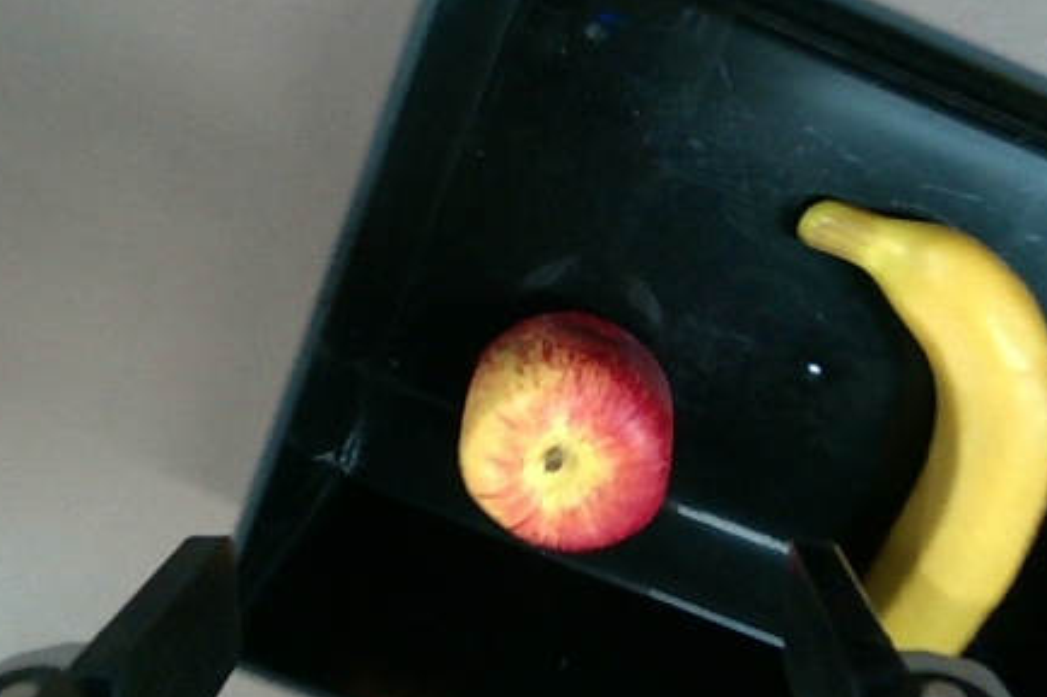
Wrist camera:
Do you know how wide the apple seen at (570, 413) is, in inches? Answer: 2.5
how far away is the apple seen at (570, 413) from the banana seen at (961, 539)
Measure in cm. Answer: 14.6
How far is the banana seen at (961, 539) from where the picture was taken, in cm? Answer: 31.6
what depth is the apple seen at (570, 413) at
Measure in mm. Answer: 283
